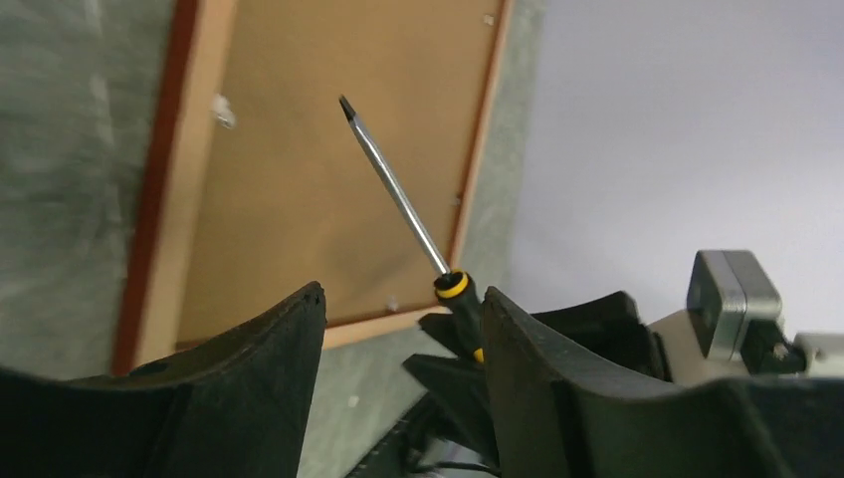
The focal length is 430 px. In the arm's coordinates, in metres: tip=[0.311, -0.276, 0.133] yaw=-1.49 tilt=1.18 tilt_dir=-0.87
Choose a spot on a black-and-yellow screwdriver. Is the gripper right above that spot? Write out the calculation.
Black-and-yellow screwdriver: at (452, 284)
Spot straight below the gripper: (196, 244)
Offset right in the image ~ 0.060 m
Offset up in the image ~ -0.022 m
Image right, in the arm's axes = (cos(yaw), sin(yaw)) = (cos(-1.49), sin(-1.49)) = (0.081, -0.997)
Image up, in the arm's axes = (-sin(yaw), cos(yaw)) = (0.997, 0.081)
Move = offset right * image right + offset up * image up = 0.060 * (0.081, -0.997) + (-0.022) * (0.997, 0.081) = (-0.017, -0.062) m
New position = tip + move = (0.311, -0.276) + (-0.017, -0.062) = (0.294, -0.338) m
Distance to move = sqrt((-0.017)**2 + (-0.062)**2) = 0.064 m
Lined up (within 0.02 m)? 0.064 >= 0.02, so no
